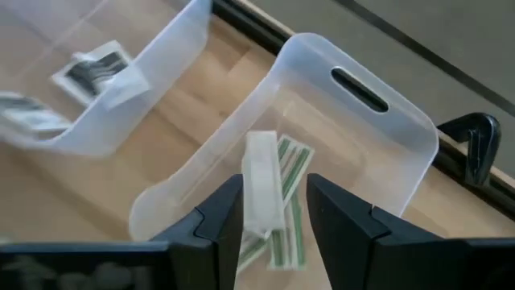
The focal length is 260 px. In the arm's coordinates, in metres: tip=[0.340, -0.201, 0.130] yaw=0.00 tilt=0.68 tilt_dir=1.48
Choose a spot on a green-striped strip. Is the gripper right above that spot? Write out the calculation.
Green-striped strip: pixel (287, 205)
Going straight down, the gripper lands at: (257, 209)
Error right in the picture ≈ 0.028 m
Error up in the picture ≈ 0.005 m
Picture right, in the arm's axes = (cos(yaw), sin(yaw)) = (cos(0.00), sin(0.00)) = (1.000, 0.000)
Picture up, in the arm's axes = (-sin(yaw), cos(yaw)) = (0.000, 1.000)
Move = error right * picture right + error up * picture up = 0.028 * (1.000, 0.000) + 0.005 * (0.000, 1.000) = (0.028, 0.005) m
Target = tip + move = (0.340, -0.201) + (0.028, 0.005) = (0.368, -0.196) m
Distance to move = sqrt(0.028^2 + 0.005^2) = 0.028 m
Lined up (within 0.02 m)? 0.028 >= 0.02, so no
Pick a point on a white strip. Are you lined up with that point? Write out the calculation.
White strip: pixel (261, 181)
Going straight down, the gripper lands at: (257, 209)
Error right in the picture ≈ 0.004 m
Error up in the picture ≈ 0.024 m
Picture right, in the arm's axes = (cos(yaw), sin(yaw)) = (cos(0.00), sin(0.00)) = (1.000, 0.000)
Picture up, in the arm's axes = (-sin(yaw), cos(yaw)) = (0.000, 1.000)
Move = error right * picture right + error up * picture up = 0.004 * (1.000, 0.000) + 0.024 * (0.000, 1.000) = (0.004, 0.024) m
Target = tip + move = (0.340, -0.201) + (0.004, 0.024) = (0.344, -0.177) m
Distance to move = sqrt(0.004^2 + 0.024^2) = 0.024 m
Lined up (within 0.02 m)? 0.024 >= 0.02, so no
